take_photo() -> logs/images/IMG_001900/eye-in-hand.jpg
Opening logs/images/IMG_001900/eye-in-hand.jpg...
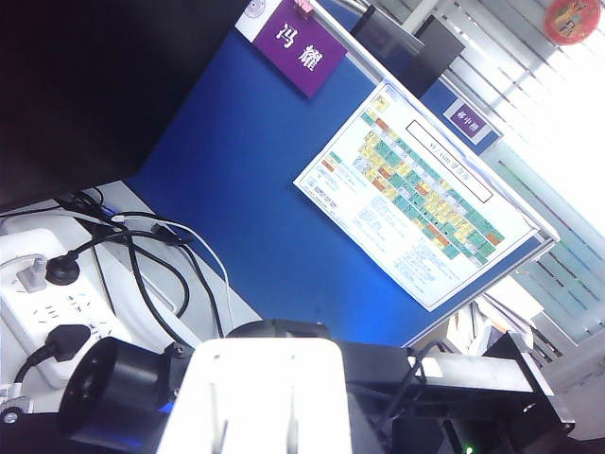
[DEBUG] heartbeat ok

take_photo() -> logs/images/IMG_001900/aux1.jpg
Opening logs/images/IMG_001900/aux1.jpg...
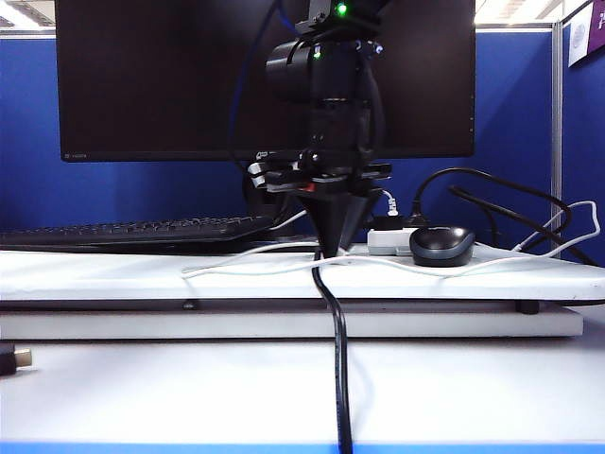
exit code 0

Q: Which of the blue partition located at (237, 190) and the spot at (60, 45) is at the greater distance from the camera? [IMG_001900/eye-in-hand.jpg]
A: The blue partition located at (237, 190)
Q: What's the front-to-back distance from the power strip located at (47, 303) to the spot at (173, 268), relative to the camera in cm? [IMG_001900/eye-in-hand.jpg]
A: 26.4 cm
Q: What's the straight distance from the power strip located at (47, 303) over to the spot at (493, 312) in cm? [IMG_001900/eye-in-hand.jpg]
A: 165.0 cm
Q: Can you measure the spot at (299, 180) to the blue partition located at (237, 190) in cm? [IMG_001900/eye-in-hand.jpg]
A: 12.0 cm
